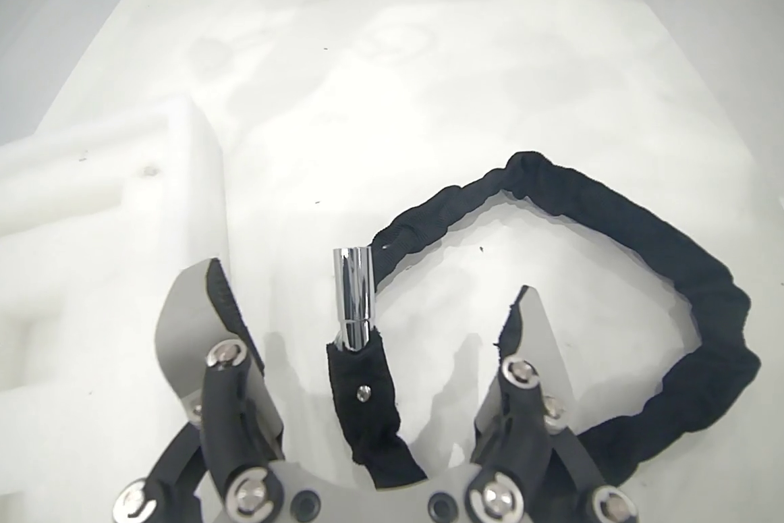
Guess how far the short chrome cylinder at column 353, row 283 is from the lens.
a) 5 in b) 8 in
a
